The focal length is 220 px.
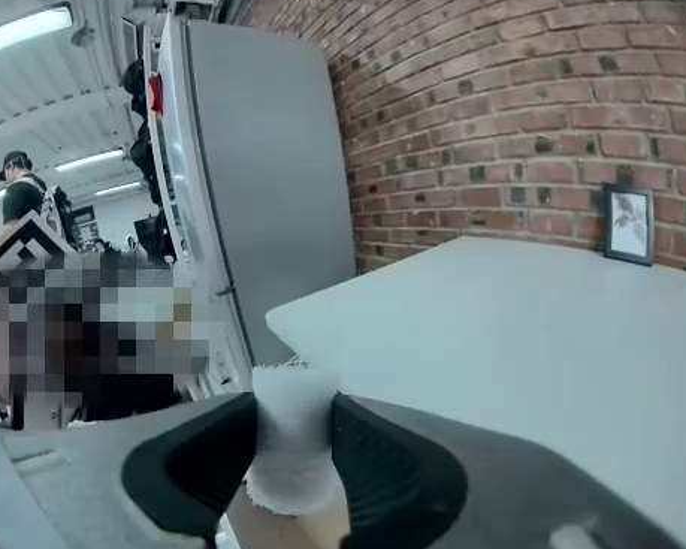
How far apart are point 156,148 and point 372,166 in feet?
3.070

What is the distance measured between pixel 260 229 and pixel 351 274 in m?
0.415

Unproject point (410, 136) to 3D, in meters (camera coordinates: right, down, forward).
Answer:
(0.220, -0.420, 0.652)

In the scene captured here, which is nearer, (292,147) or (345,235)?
(292,147)

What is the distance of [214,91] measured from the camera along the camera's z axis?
450mm

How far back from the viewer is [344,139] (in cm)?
83.9

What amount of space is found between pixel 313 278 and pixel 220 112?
22.78 inches

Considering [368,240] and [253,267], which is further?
[368,240]

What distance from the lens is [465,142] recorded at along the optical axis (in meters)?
0.547

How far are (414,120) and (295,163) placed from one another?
388 millimetres

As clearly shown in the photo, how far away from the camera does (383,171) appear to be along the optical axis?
766 mm

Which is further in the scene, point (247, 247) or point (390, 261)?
point (390, 261)

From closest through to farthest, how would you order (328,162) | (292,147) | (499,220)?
(499,220) < (292,147) < (328,162)

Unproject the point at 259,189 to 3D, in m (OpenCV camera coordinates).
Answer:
(-0.229, -0.245, 0.588)

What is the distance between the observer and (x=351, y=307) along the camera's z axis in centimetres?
28.0

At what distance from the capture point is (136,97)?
2.322 feet

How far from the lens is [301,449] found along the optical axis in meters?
0.093

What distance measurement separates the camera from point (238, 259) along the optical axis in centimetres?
57.6

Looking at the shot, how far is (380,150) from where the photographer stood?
29.34 inches

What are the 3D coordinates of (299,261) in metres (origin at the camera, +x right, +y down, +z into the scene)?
(-0.139, -0.044, 0.718)

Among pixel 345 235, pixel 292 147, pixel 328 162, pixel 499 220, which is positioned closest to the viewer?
pixel 499 220

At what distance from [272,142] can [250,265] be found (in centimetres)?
37.1

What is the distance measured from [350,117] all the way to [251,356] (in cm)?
92.7
